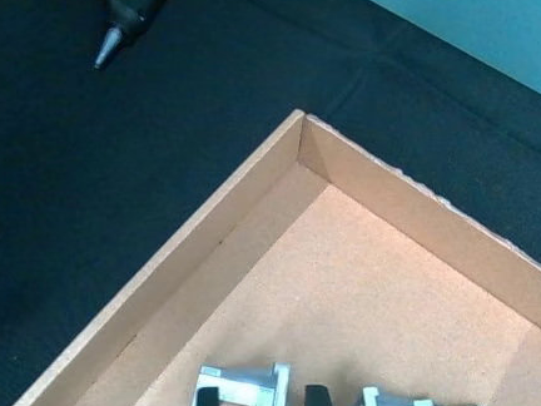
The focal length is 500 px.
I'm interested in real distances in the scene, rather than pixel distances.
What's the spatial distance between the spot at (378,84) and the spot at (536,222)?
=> It's about 0.116 meters.
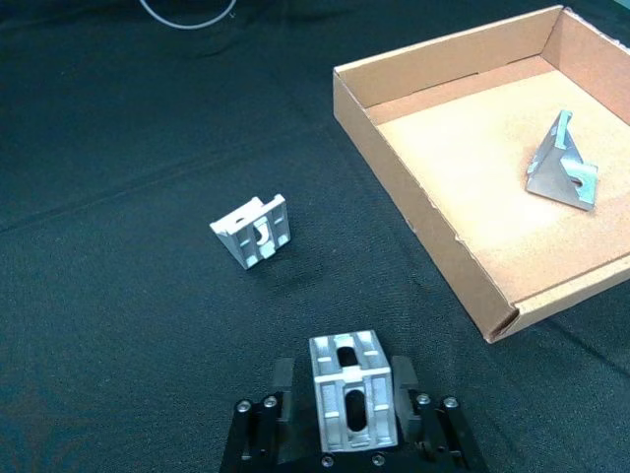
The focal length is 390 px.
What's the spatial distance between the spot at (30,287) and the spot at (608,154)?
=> It's about 0.389 meters.
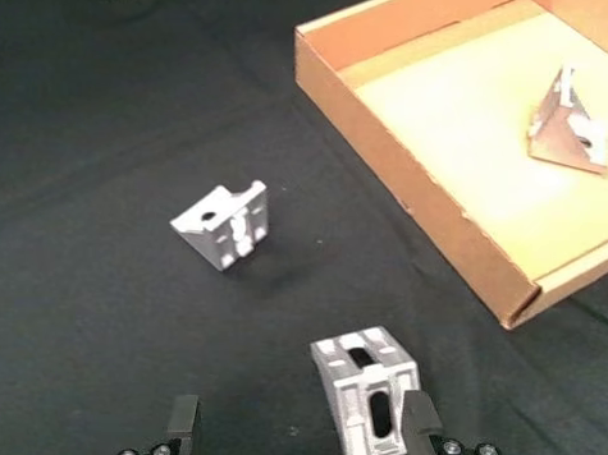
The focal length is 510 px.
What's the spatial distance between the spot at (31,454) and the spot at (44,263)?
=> It's about 0.094 meters.
